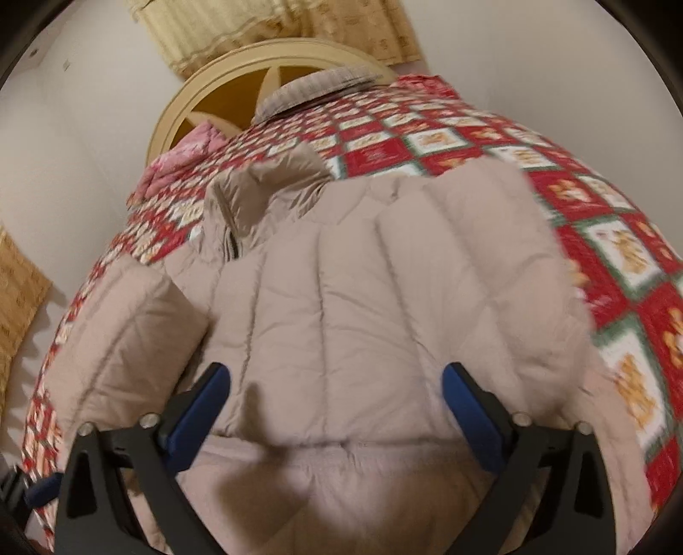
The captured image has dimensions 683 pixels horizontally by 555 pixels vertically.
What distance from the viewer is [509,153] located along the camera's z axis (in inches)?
10.10

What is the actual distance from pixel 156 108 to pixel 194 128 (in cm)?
37.2

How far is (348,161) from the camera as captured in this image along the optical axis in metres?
0.361

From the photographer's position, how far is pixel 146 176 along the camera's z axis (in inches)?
41.76

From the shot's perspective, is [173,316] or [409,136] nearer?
[173,316]

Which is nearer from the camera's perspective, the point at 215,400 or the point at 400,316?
the point at 215,400

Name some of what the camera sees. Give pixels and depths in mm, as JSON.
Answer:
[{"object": "grey striped pillow", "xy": [316, 90], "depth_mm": 946}, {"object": "cream arched headboard", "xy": [273, 68], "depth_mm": 1069}, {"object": "pink pillow", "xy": [184, 158], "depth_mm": 1020}, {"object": "beige quilted puffer jacket", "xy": [384, 273], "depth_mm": 162}]

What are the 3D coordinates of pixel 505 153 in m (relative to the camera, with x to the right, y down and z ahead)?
(0.224, -0.179, 0.256)

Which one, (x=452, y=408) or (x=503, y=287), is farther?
(x=503, y=287)

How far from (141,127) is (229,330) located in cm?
197.8

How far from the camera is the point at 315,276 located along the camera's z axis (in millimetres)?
187

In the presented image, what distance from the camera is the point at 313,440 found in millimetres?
101

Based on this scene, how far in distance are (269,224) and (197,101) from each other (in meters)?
1.588

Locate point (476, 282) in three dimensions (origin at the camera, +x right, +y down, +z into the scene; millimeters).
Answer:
(77, -4, 127)

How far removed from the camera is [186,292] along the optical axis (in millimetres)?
248

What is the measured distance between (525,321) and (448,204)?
0.102 metres

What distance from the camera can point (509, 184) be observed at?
144mm

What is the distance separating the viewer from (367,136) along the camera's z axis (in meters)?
0.422
